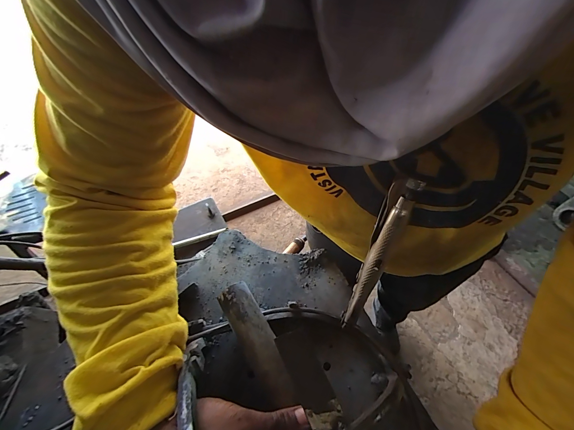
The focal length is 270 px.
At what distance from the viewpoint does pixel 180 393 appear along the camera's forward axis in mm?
191

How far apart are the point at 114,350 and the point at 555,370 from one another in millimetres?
307

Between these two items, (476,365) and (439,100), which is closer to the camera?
(439,100)

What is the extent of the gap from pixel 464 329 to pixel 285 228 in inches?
35.66

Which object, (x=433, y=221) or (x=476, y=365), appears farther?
(x=476, y=365)

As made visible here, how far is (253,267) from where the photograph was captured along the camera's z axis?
343 millimetres

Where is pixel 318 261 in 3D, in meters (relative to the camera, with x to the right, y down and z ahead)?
(0.041, 0.060, 0.340)

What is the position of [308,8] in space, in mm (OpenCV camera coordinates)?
(11, -104, 133)

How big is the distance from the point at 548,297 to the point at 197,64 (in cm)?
29.5

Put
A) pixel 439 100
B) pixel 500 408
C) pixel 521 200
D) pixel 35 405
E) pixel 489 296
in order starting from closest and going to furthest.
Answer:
pixel 439 100, pixel 521 200, pixel 500 408, pixel 35 405, pixel 489 296

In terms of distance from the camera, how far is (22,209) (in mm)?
881

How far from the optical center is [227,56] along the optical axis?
0.506ft

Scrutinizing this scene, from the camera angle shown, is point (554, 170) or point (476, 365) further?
point (476, 365)

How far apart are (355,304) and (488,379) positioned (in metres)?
1.192

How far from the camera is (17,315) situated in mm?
348

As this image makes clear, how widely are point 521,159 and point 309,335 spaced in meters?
0.245

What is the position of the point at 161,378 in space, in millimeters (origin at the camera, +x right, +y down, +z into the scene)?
(-90, 117, 195)

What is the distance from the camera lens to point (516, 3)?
9.1 centimetres

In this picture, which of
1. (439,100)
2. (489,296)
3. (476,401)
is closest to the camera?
(439,100)

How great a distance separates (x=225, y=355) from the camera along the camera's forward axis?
11.55 inches

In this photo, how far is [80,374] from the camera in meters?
0.181

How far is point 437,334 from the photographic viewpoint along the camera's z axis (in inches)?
43.55

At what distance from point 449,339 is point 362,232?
1109 mm
